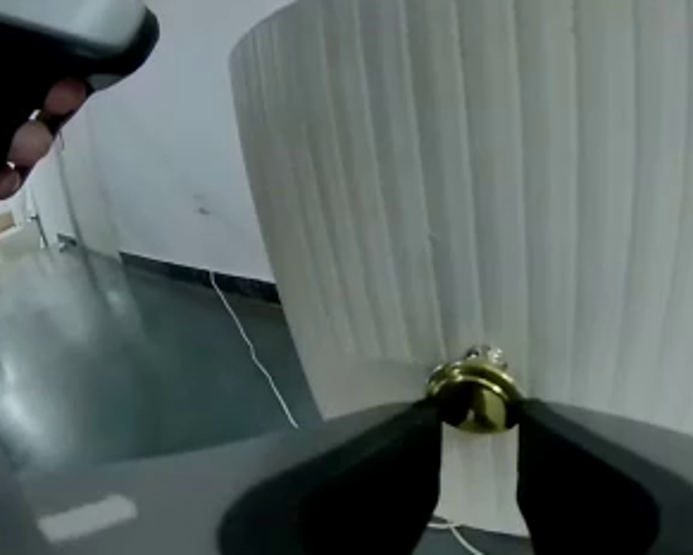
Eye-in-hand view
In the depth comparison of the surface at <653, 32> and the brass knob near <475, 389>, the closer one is the surface at <653, 32>.
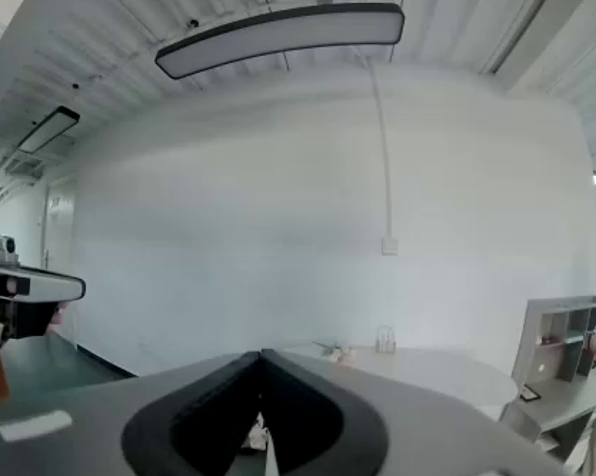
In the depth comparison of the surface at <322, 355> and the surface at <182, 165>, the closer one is the surface at <322, 355>.
